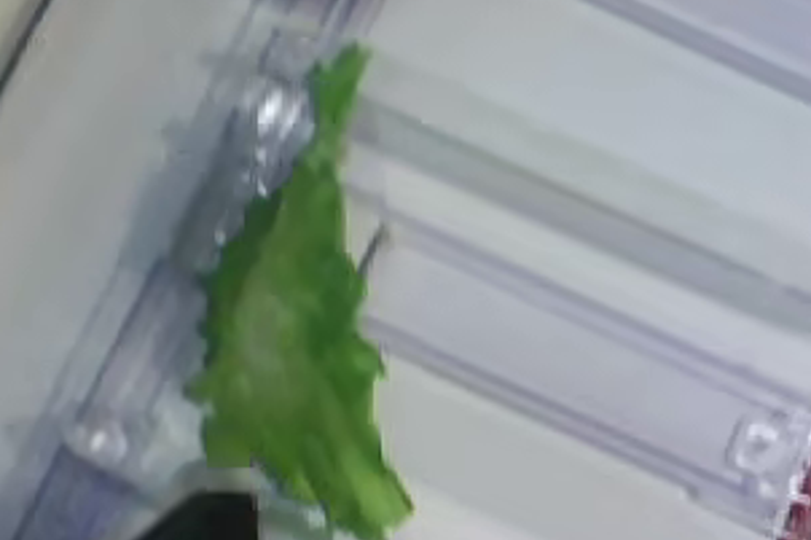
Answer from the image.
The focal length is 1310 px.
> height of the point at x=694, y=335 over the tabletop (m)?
0.000 m
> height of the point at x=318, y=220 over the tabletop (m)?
0.091 m
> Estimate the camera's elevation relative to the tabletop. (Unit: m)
0.333 m
